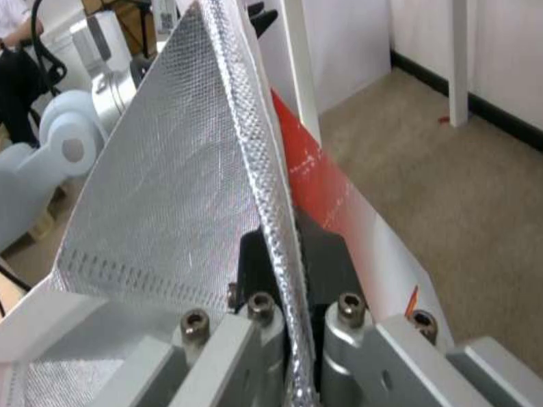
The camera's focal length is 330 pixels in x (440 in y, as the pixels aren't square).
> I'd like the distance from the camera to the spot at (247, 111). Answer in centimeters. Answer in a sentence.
The distance from the camera to the spot at (247, 111) is 11.7 cm.
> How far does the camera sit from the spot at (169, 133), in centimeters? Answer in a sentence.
Seen from the camera, the spot at (169, 133) lies at a depth of 15.3 cm.
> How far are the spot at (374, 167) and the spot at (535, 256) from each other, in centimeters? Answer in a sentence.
distance from the spot at (374, 167) to the spot at (535, 256) is roughly 50.2 cm
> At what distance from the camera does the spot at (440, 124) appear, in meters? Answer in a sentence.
The range from the camera to the spot at (440, 124) is 1.202 m.
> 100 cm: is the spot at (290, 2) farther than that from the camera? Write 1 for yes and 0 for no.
0
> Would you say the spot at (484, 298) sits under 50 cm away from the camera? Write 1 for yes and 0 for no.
0
